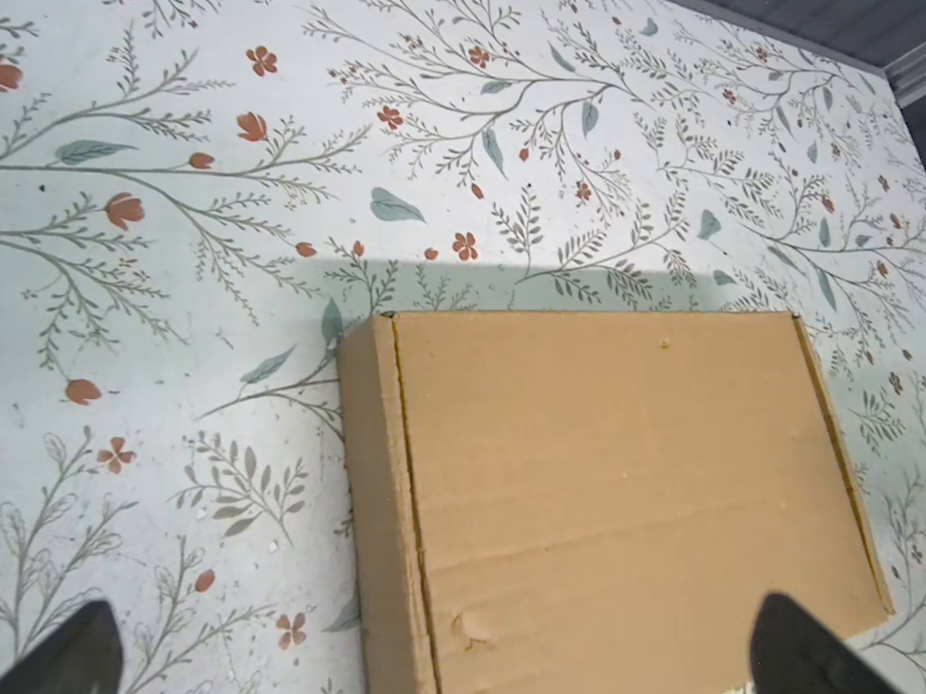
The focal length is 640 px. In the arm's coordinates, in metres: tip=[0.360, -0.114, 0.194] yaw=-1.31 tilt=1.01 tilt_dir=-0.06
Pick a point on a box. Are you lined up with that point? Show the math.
Box: pixel (600, 469)
Going straight down, the gripper lands at: (215, 628)
Gap right in the image ≈ 0.149 m
Gap up in the image ≈ 0.057 m
Image right, in the arm's axes = (cos(yaw), sin(yaw)) = (cos(-1.31), sin(-1.31)) = (0.258, -0.966)
Image up, in the arm's axes = (-sin(yaw), cos(yaw)) = (0.966, 0.258)
Move = gap right × image right + gap up × image up = 0.149 × (0.258, -0.966) + 0.057 × (0.966, 0.258) = (0.094, -0.129) m
Target = tip + move = (0.360, -0.114) + (0.094, -0.129) = (0.454, -0.243) m
Length of the move = √(0.094² + (-0.129)²) = 0.160 m
Lined up (within 0.02 m)? 0.160 ≥ 0.02, so no
